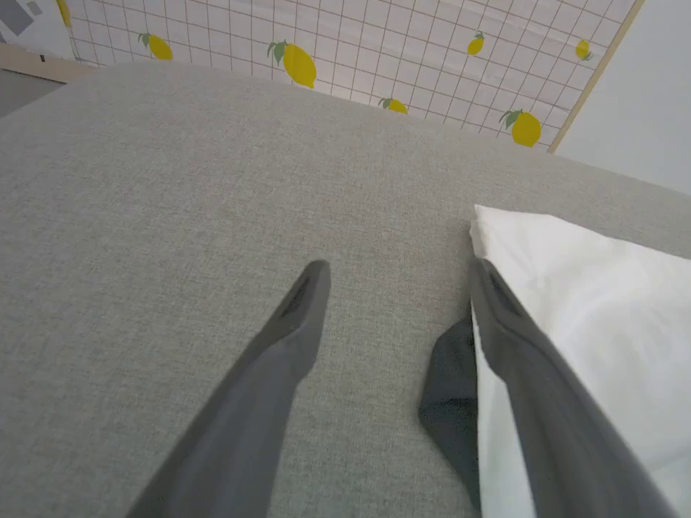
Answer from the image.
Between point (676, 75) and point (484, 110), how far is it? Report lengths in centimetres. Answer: 55.1 cm.
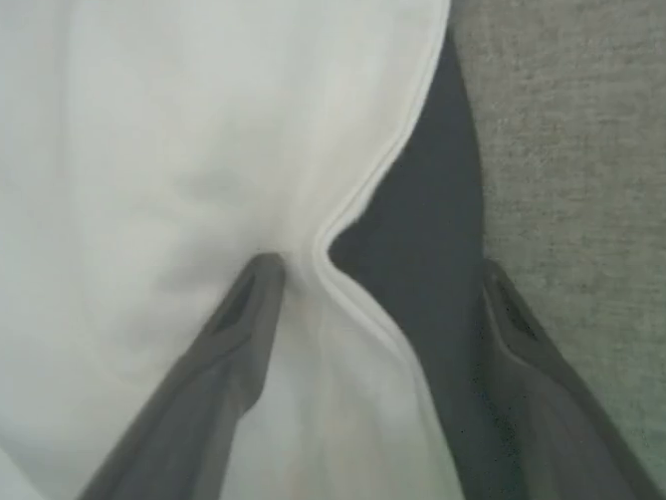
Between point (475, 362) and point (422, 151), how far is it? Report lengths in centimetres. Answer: 4.3 cm.
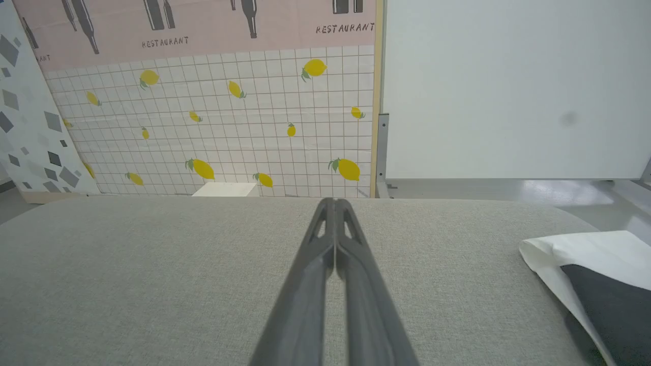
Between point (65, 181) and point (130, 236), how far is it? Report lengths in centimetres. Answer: 118.1 cm.
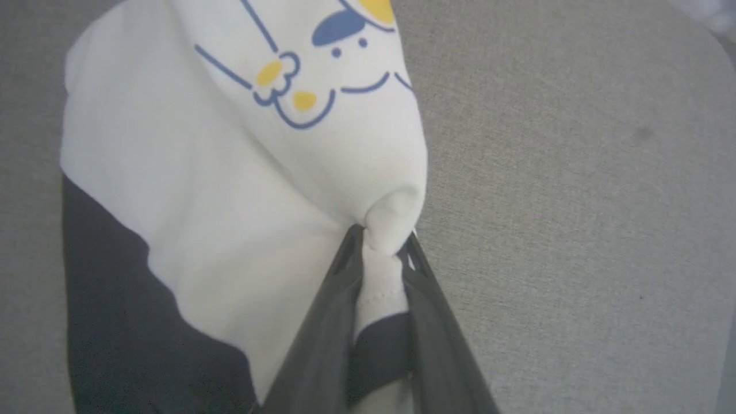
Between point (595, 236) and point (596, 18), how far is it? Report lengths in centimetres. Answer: 15.9 cm.
